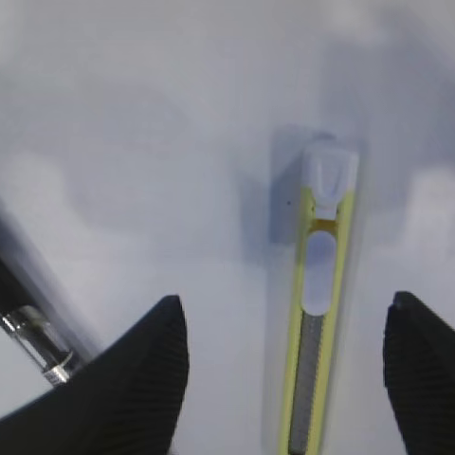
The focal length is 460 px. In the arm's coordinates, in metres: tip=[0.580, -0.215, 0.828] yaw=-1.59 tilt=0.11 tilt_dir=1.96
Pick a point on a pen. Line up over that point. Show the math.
Pen: at (20, 322)
Going straight down, the gripper lands at: (288, 259)
Error right in the image ≈ -0.087 m
Error up in the image ≈ -0.025 m
Image right, in the arm's axes = (cos(yaw), sin(yaw)) = (cos(-1.59), sin(-1.59)) = (-0.019, -1.000)
Image up, in the arm's axes = (-sin(yaw), cos(yaw)) = (1.000, -0.019)
Move = error right × image right + error up × image up = -0.087 × (-0.019, -1.000) + (-0.025) × (1.000, -0.019) = (-0.023, 0.087) m
Target = tip + move = (0.580, -0.215) + (-0.023, 0.087) = (0.557, -0.128) m
Distance to move = √((-0.023)² + 0.087²) = 0.090 m
Lined up already (within 0.02 m)? 0.090 ≥ 0.02, so no
